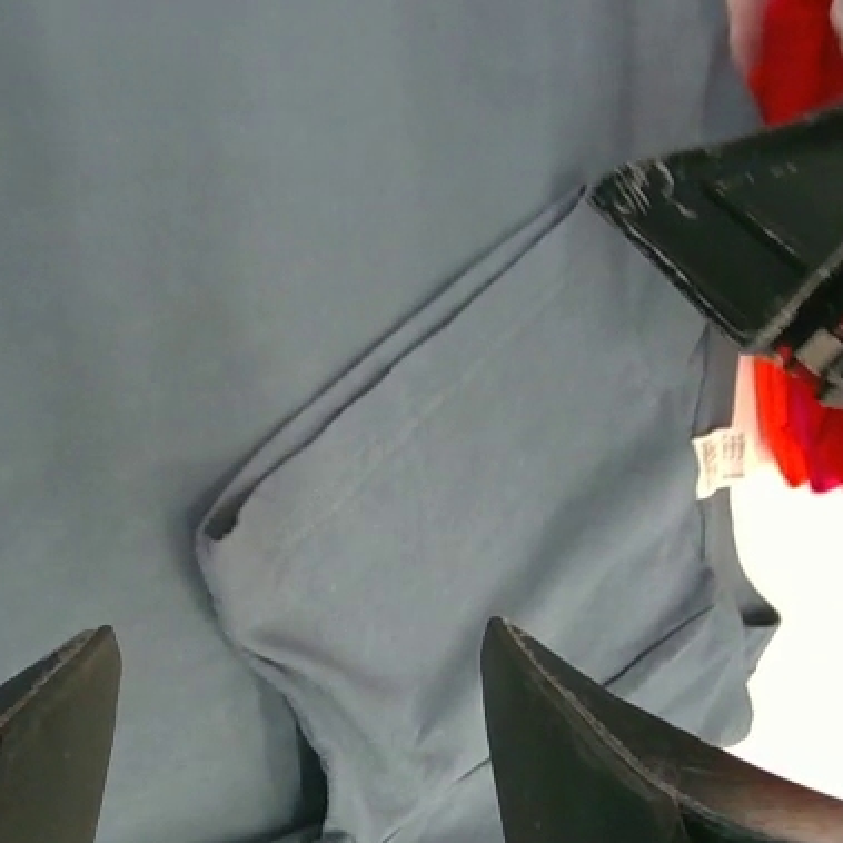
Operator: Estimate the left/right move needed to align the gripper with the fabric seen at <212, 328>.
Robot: That's 0.8 inches left.
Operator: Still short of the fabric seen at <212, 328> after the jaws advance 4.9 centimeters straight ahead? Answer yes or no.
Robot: Yes.
